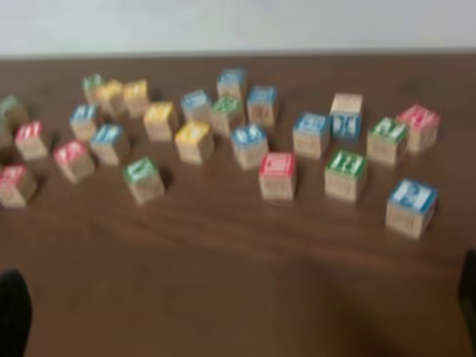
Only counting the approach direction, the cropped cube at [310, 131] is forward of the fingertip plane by 31.9 centimeters.
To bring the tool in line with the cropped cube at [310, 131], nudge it right.
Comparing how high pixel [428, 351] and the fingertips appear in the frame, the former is lower.
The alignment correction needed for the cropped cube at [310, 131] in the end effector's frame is 7.5 centimeters right and 9.5 centimeters down.
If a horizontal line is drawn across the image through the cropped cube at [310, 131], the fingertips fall below it.
